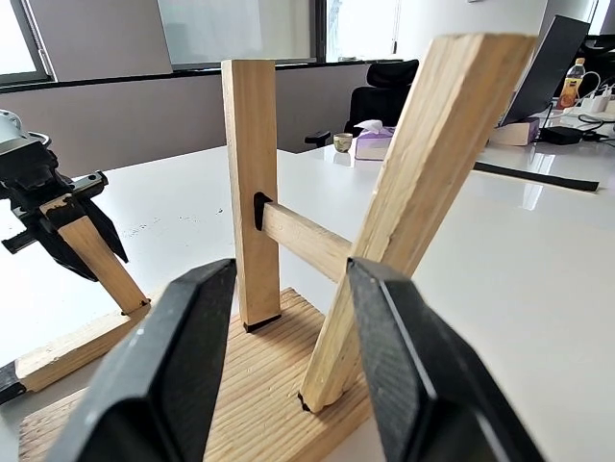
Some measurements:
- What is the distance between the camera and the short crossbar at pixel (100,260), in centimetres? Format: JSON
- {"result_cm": 25.9}
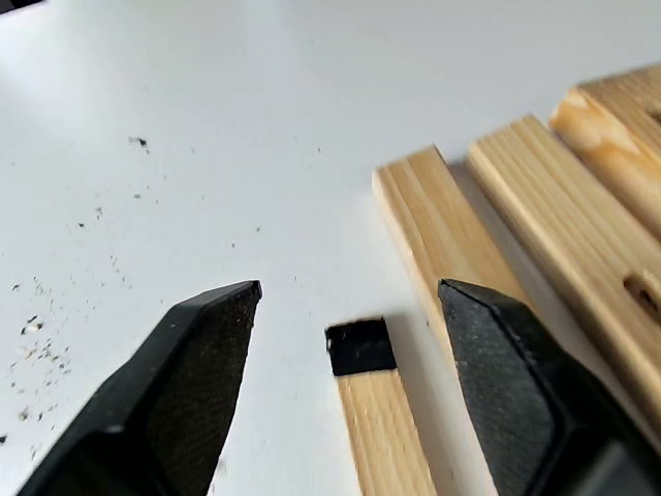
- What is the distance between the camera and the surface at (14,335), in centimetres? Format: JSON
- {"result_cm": 16.6}
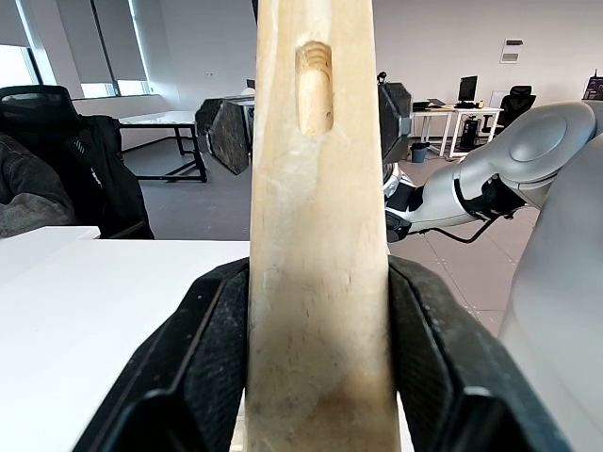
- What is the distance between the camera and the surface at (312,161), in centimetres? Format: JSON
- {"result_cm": 8.0}
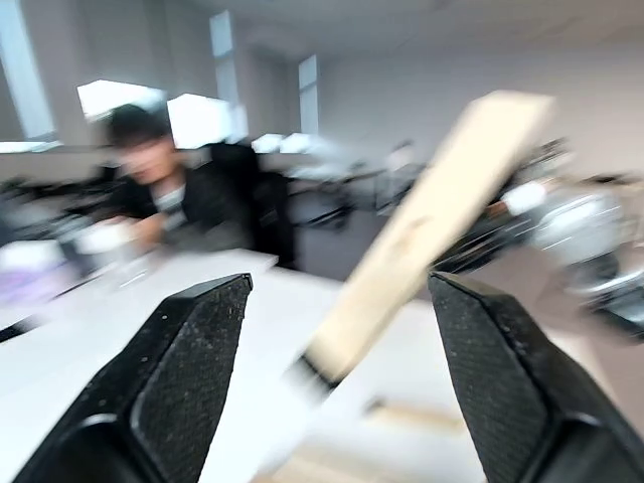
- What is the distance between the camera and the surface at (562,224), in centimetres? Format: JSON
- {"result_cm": 25.5}
